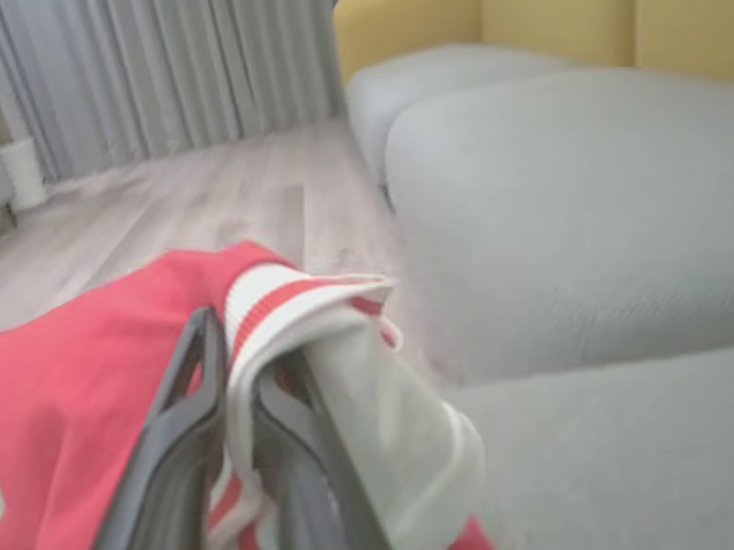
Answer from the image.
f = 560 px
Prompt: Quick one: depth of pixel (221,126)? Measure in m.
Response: 3.58 metres

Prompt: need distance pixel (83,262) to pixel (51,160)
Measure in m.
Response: 2.06 metres

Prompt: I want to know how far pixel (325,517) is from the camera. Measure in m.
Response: 0.06 metres

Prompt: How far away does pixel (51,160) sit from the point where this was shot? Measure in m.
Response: 3.49 metres

